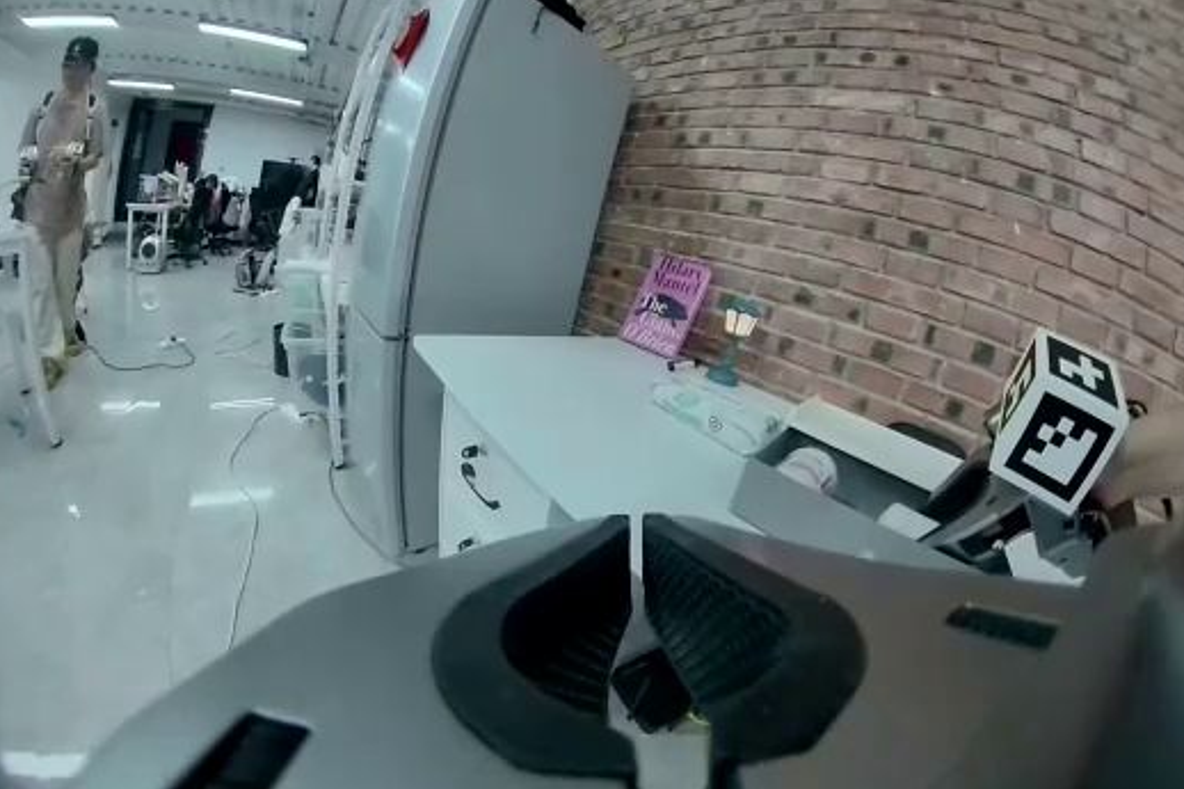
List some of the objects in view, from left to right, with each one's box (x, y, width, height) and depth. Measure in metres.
- white table: [414, 336, 663, 247], 0.376 m
- white drawer cabinet: [439, 393, 128, 163], 0.465 m
- purple book: [622, 252, 89, 107], 0.830 m
- small lantern lamp: [706, 297, 55, 89], 0.682 m
- gray storage box: [731, 400, 231, 169], 0.290 m
- white cup: [777, 446, 62, 50], 0.277 m

